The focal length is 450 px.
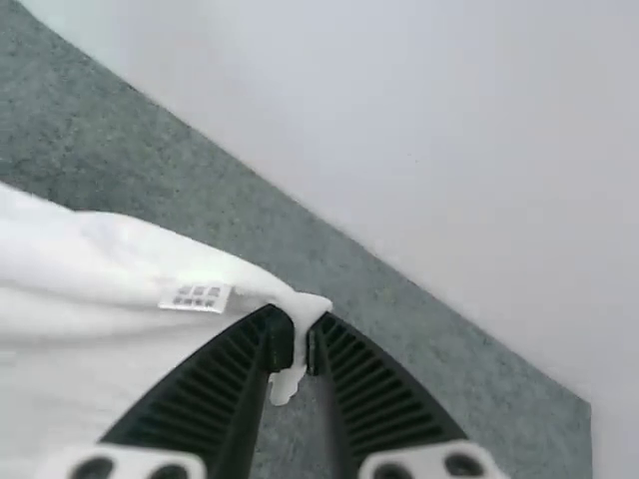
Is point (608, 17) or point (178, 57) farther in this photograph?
point (178, 57)

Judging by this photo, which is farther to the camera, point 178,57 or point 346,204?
point 346,204

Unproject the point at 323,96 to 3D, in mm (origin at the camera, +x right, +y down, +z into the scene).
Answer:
(-5, -134, 419)

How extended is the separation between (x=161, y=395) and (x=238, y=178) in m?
0.413

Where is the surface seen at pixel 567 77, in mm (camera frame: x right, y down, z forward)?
(180, -123, 342)

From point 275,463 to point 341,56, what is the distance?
1.130 feet

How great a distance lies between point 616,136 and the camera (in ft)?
1.173

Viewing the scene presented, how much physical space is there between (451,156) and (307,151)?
0.479 feet

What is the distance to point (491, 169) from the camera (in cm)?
41.2

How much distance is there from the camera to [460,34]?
1.139 ft

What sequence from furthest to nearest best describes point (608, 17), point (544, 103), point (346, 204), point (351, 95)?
point (346, 204)
point (351, 95)
point (544, 103)
point (608, 17)

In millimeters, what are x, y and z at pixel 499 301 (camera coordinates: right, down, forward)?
(197, 72, 522)

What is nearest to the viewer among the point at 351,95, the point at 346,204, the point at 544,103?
the point at 544,103

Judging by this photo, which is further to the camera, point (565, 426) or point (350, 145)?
point (565, 426)

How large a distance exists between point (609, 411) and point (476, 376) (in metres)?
0.207

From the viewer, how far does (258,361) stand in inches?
4.25

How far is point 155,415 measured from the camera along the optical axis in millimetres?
85

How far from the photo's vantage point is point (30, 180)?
37.3cm

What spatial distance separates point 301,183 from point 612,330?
37.9 cm

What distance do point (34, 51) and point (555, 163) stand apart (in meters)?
0.494

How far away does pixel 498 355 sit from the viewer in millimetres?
556

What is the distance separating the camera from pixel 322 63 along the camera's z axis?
1.307ft

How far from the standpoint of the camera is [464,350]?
1.742ft
